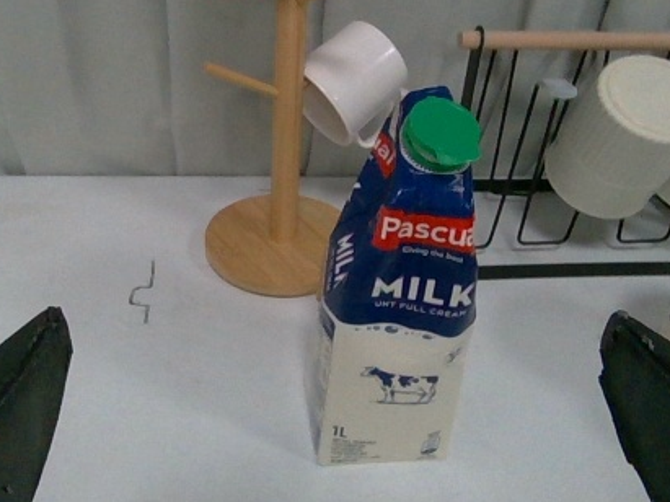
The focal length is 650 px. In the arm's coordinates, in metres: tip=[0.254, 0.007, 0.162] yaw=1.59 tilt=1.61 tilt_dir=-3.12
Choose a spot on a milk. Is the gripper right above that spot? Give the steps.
Milk: pixel (398, 300)
Where the gripper would land: below the picture
Gap right in the picture ~ 0.056 m
Gap up in the picture ~ 0.155 m
Picture right, in the arm's axes = (cos(yaw), sin(yaw)) = (cos(1.59), sin(1.59)) = (-0.019, 1.000)
Picture up, in the arm's axes = (-sin(yaw), cos(yaw)) = (-1.000, -0.019)
Move = gap right * picture right + gap up * picture up = 0.056 * (-0.019, 1.000) + 0.155 * (-1.000, -0.019) = (-0.156, 0.053) m
New position = tip + move = (0.254, 0.007) + (-0.156, 0.053) = (0.098, 0.060) m
Length of the move = sqrt((-0.156)**2 + 0.053**2) = 0.165 m
Lined up (within 0.02 m)? 0.165 >= 0.02, so no
